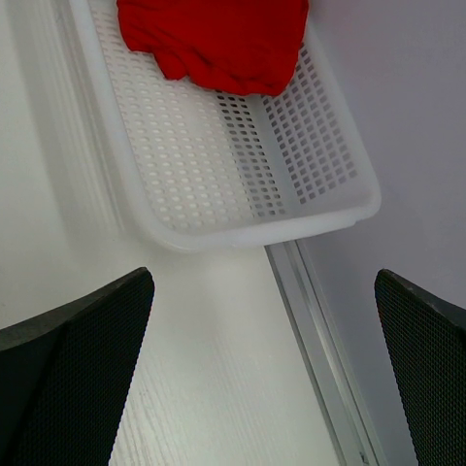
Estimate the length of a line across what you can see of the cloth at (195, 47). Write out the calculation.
Actual span ≈ 18.3 cm
Edges: (128, 47), (299, 47)
Apparent span = 299 - 128 = 171 px
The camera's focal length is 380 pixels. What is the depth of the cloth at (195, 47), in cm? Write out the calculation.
Depth = focal length × actual span / apparent span = 380 × 18.3 / 171 = 40.7 cm
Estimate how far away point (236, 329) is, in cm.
35.8
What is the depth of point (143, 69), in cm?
39.9
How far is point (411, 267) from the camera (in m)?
0.393
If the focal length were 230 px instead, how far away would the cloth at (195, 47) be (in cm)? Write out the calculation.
Depth = focal length × actual span / apparent span = 230 × 18.3 / 171 = 24.6 cm
